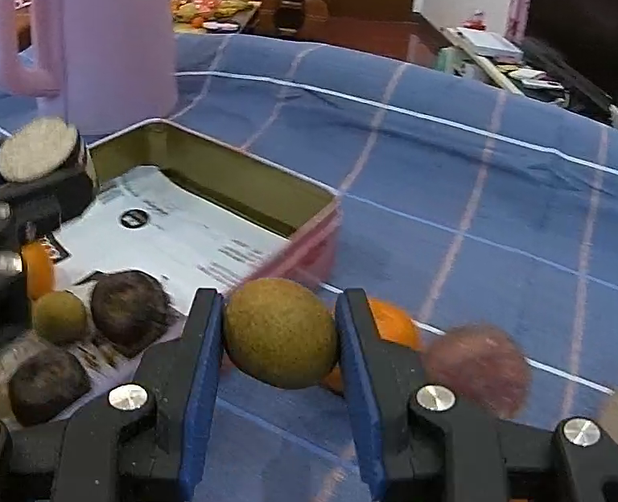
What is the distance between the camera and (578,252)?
0.302m

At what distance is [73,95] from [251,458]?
1.052 ft

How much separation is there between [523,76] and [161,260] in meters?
1.756

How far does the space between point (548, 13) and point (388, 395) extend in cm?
202.1

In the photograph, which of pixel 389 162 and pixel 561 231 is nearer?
pixel 561 231

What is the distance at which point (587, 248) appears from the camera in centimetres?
30.3

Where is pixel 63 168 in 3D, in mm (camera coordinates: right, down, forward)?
(-83, -26, 150)

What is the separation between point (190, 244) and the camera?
281 millimetres

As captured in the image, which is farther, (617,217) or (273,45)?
(273,45)

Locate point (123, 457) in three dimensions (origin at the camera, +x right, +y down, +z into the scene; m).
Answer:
(-0.029, 0.034, 0.070)

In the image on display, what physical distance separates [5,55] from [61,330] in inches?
8.72

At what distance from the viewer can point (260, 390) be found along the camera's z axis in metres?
0.211

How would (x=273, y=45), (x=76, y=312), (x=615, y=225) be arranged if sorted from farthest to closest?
(x=273, y=45) → (x=615, y=225) → (x=76, y=312)

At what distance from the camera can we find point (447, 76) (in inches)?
14.80

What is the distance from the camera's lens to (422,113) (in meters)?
0.361

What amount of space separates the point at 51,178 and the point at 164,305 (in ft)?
0.278

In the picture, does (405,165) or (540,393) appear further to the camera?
(405,165)

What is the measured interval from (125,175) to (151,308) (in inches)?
5.38

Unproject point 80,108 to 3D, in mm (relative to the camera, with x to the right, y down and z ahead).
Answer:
(-190, -114, 366)

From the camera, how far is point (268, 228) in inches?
11.65

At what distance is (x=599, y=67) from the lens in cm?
135.0

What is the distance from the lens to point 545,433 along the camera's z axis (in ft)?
0.251

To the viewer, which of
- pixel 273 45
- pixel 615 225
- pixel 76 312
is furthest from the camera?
pixel 273 45
